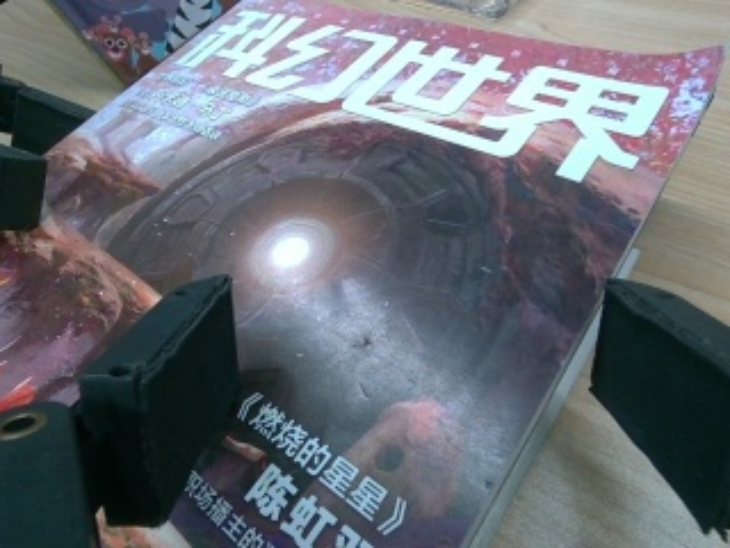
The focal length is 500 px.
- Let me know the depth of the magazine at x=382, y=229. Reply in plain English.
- Maybe 11.7 centimetres.
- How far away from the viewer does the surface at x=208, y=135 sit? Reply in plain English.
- About 15.6 centimetres from the camera.
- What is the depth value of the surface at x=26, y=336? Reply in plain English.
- That's 12.3 centimetres.
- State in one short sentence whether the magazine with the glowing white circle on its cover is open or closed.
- The magazine is closed, with its front cover showing.
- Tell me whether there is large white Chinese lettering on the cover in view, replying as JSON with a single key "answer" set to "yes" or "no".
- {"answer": "yes"}
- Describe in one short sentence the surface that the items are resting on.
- They are resting on a light-coloured surface with a wood-grain look.
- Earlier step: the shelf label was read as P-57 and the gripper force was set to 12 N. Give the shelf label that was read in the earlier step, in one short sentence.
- The shelf label was read as P-57.
